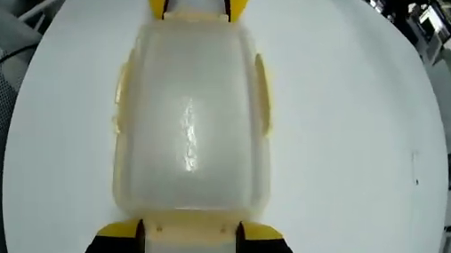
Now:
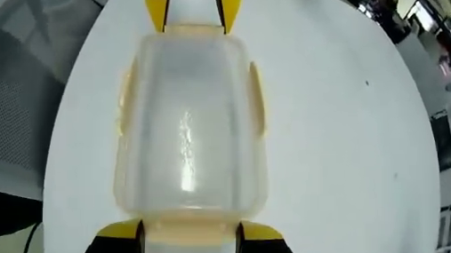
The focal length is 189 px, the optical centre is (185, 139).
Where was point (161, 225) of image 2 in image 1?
moved
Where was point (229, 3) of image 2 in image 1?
moved
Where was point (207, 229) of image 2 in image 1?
moved
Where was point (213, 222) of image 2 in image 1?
moved
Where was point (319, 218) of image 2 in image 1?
out of view
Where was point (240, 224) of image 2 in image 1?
on the gripper
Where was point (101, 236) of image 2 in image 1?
on the gripper
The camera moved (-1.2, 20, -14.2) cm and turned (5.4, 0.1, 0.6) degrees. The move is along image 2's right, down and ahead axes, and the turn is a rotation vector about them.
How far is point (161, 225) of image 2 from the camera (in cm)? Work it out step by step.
Match in image 1: it moved, so can't triangulate
Depth by eye ~ 11.0 cm
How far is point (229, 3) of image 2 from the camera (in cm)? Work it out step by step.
Match in image 1: it moved, so can't triangulate
Depth by eye ~ 14.5 cm
